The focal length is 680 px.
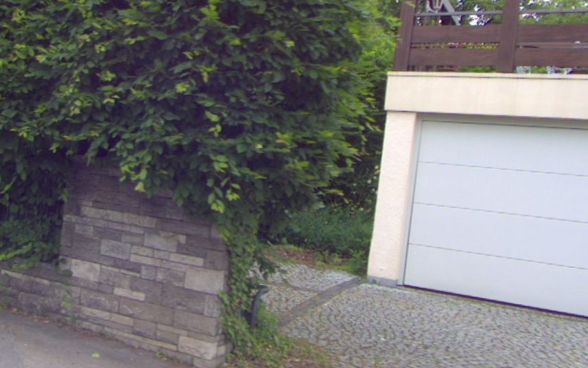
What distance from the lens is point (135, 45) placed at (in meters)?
4.36

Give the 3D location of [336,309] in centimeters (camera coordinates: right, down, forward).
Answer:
(47, 142, 832)

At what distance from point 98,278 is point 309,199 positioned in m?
1.87

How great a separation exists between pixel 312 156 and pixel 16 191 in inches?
111

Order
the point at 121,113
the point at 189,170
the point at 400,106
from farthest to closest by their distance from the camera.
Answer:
the point at 400,106
the point at 121,113
the point at 189,170

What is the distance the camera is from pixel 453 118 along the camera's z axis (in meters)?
10.6

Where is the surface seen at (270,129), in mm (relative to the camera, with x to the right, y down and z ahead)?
(-166, -359, 4758)

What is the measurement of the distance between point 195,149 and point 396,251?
6.48 meters

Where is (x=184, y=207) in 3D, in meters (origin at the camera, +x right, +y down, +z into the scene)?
(-0.75, 0.16, 4.63)

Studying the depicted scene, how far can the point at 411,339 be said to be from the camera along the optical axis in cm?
737

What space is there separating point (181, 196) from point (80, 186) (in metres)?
1.30

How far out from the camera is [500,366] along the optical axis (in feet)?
21.9

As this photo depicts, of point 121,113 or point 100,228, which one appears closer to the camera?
point 121,113

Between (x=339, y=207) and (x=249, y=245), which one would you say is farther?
(x=339, y=207)

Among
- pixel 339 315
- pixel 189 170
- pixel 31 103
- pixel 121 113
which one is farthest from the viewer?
pixel 339 315

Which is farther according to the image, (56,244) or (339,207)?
(339,207)

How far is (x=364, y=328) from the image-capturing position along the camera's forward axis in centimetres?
755

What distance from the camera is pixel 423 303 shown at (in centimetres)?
934

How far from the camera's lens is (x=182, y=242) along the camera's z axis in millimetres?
5152

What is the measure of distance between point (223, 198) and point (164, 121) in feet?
2.08

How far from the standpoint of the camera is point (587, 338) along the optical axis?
8486 millimetres

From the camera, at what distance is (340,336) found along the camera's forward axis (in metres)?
7.13

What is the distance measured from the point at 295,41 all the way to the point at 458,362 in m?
3.53
